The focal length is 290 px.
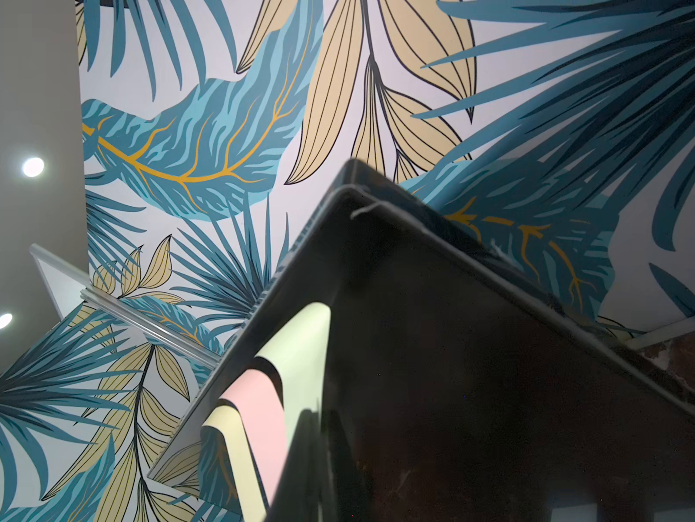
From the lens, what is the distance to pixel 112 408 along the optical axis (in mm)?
677

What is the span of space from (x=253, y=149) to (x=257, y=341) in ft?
1.310

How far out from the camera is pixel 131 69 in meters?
0.409

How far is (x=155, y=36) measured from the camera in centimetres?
37.7

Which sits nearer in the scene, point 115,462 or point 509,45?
point 509,45

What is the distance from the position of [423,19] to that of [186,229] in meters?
0.530

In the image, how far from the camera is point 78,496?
22.54 inches

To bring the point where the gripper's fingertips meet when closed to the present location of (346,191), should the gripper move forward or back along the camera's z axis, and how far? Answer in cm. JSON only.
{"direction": "back", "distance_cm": 2.3}

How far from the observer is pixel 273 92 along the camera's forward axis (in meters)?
0.396

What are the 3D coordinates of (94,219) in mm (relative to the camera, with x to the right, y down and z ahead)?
(-586, -90, 615)

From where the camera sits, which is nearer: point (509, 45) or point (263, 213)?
point (509, 45)

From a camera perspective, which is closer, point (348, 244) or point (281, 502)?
point (281, 502)

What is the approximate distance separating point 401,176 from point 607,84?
226mm

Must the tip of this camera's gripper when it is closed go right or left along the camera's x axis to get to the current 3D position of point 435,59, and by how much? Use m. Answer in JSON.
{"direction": "right", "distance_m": 0.108}

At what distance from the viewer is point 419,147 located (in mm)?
406

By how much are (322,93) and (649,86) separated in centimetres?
34.8

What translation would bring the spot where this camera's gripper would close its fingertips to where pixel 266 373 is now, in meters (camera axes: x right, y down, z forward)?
(-0.030, 0.001, 0.042)

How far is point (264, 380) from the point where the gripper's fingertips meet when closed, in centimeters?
5.6

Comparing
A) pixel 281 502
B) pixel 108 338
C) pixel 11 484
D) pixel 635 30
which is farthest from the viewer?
pixel 108 338

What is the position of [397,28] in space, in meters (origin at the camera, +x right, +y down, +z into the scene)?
(0.054, -0.244, 0.334)

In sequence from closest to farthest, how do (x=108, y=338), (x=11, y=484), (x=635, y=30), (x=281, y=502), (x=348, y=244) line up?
1. (x=281, y=502)
2. (x=348, y=244)
3. (x=635, y=30)
4. (x=11, y=484)
5. (x=108, y=338)

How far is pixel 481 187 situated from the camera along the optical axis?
0.424 m

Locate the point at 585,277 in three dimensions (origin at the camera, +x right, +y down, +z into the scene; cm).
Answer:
(34.8, 2.2, 47.4)

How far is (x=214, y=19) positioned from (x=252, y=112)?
109 millimetres

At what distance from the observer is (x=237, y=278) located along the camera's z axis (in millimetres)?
644

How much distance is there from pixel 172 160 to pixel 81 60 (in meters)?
0.182

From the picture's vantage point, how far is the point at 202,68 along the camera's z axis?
0.392 metres
